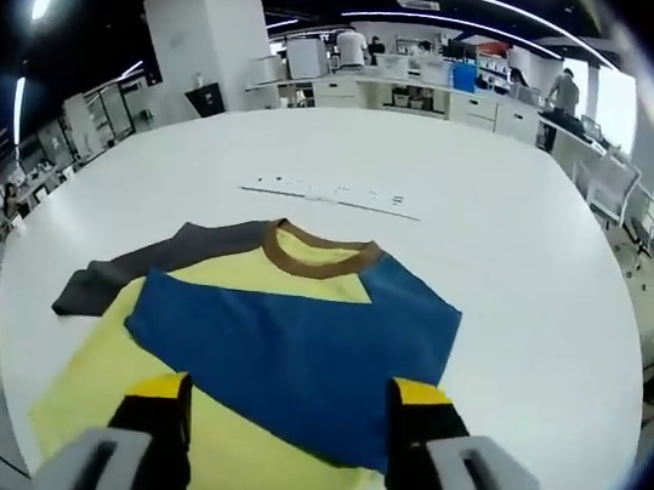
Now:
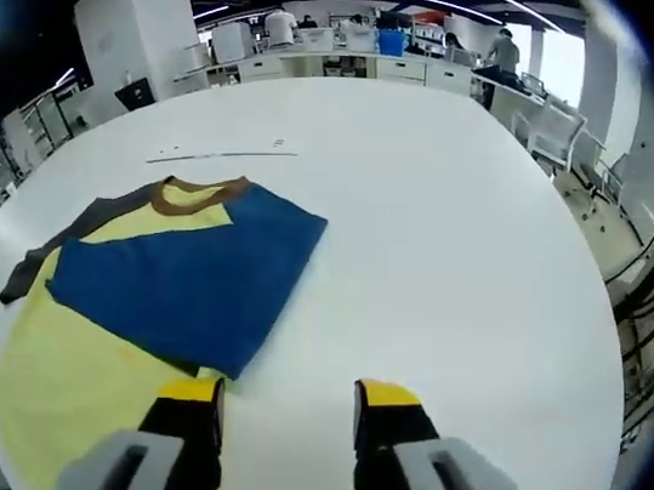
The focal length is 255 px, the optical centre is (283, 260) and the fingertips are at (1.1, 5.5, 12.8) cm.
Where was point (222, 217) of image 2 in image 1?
[359, 293]
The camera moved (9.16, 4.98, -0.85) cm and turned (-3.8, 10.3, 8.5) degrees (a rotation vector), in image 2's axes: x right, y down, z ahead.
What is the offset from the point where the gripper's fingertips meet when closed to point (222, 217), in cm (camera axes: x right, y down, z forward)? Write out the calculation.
Match in image 1: (359, 293)
Lens distortion: small
Corrected for the turn = (359, 293) rotated by (3.8, -10.3, -8.5) degrees = (314, 267)
Parallax in x = 314 - 222 = 92 px
Pixels from centre = 314 - 283 = 31 px
Depth = (focal length * move right - pixels from centre * move ahead) / parallax = (255 * 9.16 - 31 * (-0.85)) / 92 = (2335.8 - (-26.35)) / 92 = 2362.15 / 92 = 25.7 cm
Right of the camera: about -6.4 cm
Down from the camera: about -4.5 cm
Offset = (right, down, depth) - fingertips = (-6.4, -4.5, 25.7) - (1.1, 5.5, 12.8) = (-7.5, -10.0, 12.9) cm
If I closed now, would that point be between the fingertips? no
